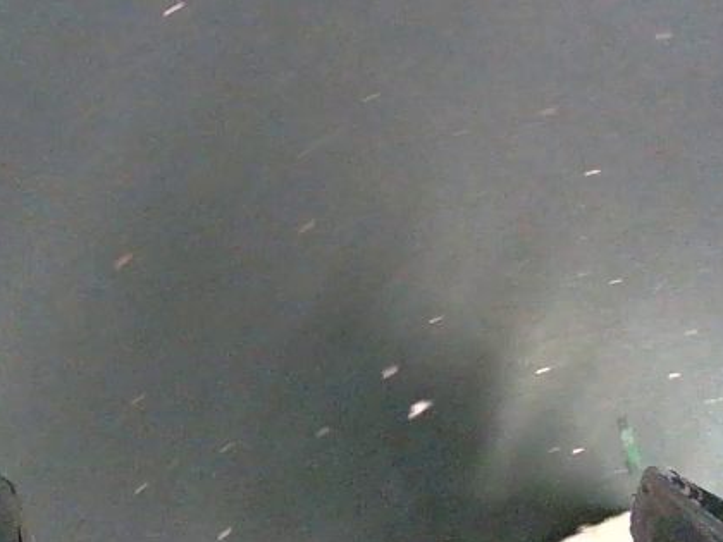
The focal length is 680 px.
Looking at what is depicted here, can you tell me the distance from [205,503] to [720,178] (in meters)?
0.242

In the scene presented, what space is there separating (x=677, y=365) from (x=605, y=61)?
126 mm

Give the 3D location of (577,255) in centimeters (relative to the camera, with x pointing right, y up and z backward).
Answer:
(8.3, 0.6, -26.6)

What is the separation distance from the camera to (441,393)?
248mm

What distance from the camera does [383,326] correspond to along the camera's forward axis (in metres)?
0.240

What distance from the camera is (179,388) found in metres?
0.217

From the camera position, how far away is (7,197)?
20.0 centimetres

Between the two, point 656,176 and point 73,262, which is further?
point 656,176

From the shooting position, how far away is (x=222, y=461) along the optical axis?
0.222 meters

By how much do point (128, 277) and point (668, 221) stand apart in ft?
0.693

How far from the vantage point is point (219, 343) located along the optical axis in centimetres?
22.1

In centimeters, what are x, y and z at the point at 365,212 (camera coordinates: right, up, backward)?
(0.1, 2.0, -23.7)

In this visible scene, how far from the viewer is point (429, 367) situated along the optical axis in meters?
0.246

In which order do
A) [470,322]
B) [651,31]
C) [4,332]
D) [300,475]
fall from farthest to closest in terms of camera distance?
1. [651,31]
2. [470,322]
3. [300,475]
4. [4,332]

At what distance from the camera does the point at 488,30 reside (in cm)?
25.2

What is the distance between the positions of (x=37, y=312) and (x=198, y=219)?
0.189 ft

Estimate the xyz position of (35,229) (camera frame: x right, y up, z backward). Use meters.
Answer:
(-0.100, 0.013, -0.202)

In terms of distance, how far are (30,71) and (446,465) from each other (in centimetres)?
19.3

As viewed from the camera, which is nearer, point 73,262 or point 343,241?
point 73,262

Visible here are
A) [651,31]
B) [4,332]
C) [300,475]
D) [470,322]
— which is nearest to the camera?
[4,332]

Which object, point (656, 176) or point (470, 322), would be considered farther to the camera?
point (656, 176)

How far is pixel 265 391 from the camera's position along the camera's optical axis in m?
0.226

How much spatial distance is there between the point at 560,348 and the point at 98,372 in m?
0.169
